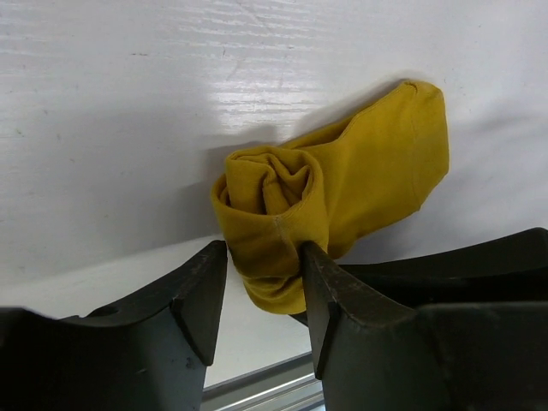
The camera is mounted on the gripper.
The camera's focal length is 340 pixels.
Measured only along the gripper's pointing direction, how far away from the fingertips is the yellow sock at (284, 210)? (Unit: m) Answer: 0.005 meters from the fingertips.
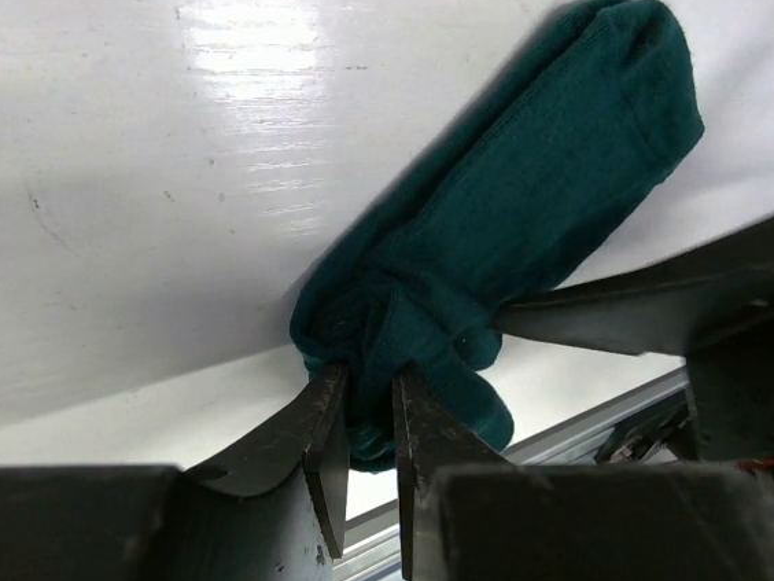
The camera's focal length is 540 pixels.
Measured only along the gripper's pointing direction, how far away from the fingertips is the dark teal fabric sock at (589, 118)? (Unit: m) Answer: 0.047 meters from the fingertips.
